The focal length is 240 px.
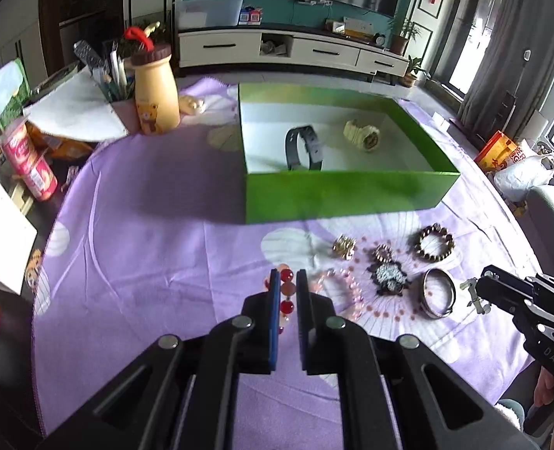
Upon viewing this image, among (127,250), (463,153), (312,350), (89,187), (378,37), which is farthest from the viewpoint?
(378,37)

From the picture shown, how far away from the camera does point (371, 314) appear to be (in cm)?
20.8

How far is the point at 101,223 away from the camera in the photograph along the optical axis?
228 mm

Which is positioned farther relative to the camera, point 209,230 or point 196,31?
point 196,31

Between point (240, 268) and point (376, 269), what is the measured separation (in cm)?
14.2

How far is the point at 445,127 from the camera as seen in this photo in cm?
157.4

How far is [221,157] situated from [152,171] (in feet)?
0.32

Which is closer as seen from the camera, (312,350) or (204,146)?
(312,350)

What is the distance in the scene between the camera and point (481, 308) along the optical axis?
133mm

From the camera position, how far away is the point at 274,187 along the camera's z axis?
21.1 cm

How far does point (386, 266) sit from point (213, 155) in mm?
263

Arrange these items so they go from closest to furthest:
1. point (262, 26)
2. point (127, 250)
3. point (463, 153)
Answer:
point (127, 250), point (463, 153), point (262, 26)

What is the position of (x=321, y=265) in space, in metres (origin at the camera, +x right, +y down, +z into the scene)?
(0.044, 0.041, 0.235)

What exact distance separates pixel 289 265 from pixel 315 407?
138mm

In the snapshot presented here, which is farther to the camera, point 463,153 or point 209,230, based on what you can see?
point 463,153

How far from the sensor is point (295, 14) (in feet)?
4.69

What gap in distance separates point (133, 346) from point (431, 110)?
2551 millimetres

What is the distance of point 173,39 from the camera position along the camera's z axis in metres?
1.23

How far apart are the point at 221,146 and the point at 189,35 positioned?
1.57 meters

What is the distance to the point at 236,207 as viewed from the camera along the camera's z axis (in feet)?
0.87

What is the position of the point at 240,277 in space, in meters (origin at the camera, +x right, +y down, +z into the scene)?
(-0.034, 0.049, 0.218)

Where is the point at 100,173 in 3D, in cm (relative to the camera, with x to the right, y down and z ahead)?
(-25.8, -7.2, 27.1)

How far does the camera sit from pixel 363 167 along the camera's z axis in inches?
12.94
